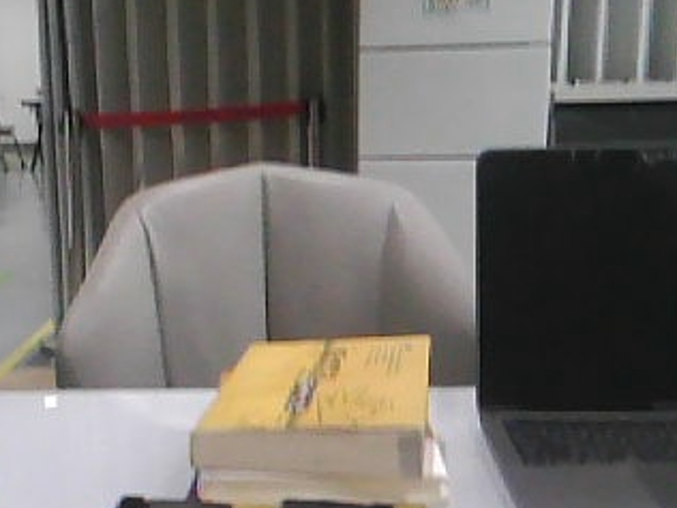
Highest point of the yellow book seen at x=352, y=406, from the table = 2.8 in.
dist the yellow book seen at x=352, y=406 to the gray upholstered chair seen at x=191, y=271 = 21.4 in.
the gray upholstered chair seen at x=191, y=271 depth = 46.6 in.
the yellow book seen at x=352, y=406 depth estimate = 26.4 in.
